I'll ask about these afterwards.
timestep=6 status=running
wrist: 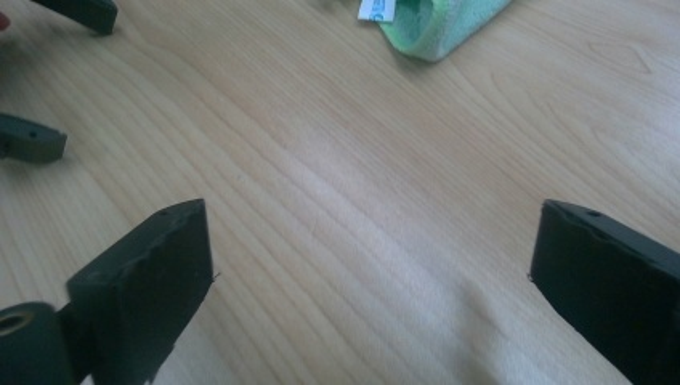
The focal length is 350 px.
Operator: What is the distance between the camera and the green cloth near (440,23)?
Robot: around 157 mm
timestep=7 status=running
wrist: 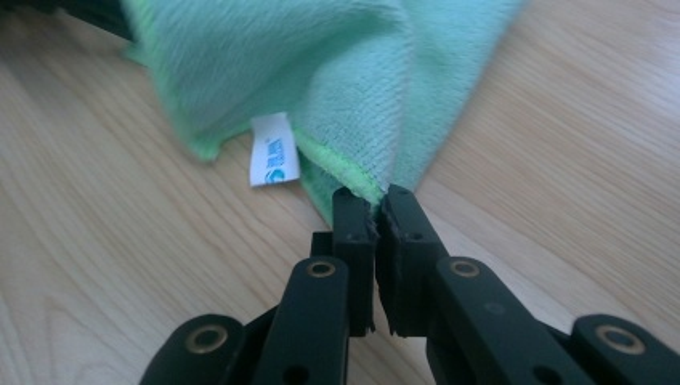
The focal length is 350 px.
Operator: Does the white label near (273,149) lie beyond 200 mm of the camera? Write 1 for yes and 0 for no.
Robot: 0
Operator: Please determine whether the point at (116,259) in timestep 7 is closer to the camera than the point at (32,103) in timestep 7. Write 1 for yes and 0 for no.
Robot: 1
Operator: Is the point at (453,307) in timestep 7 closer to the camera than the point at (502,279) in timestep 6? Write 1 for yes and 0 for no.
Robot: 1
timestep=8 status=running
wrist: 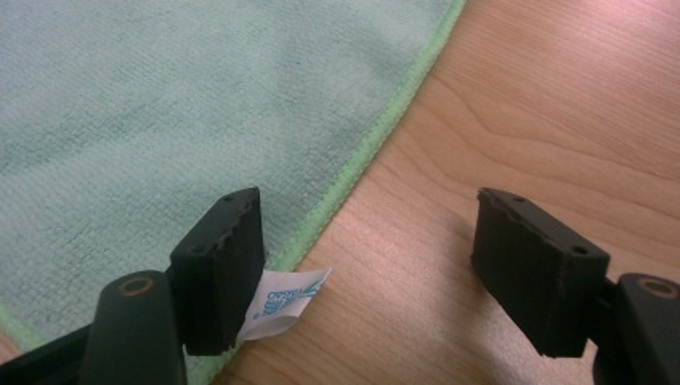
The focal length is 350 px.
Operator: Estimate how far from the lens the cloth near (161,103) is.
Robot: around 133 mm
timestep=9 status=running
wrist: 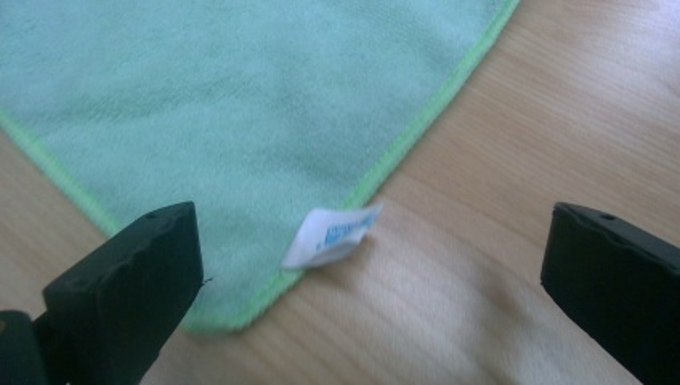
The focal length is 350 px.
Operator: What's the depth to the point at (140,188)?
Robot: around 131 mm
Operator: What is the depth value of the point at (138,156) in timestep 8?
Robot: around 124 mm
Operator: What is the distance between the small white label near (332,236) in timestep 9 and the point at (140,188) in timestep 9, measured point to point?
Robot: around 75 mm
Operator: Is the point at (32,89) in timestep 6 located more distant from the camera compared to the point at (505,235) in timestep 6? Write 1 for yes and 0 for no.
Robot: 1
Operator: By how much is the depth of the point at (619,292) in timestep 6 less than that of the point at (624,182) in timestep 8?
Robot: 50 mm
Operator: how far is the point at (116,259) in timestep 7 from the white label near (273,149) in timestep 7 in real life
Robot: around 75 mm
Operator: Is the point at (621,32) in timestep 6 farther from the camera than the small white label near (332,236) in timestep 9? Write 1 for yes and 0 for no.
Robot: 1
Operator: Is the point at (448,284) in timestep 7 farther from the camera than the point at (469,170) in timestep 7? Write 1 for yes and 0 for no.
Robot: 0
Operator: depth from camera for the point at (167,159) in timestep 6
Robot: around 168 mm
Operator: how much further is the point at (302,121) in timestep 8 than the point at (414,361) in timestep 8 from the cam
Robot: around 32 mm
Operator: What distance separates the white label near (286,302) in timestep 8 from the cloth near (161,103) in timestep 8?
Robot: around 90 mm
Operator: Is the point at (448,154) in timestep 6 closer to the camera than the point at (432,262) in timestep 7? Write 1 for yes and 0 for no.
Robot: 0
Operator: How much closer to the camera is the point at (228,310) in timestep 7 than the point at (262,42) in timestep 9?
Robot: 42 mm
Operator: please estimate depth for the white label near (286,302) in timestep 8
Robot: around 102 mm
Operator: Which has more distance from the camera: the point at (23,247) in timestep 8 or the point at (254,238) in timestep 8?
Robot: the point at (23,247) in timestep 8
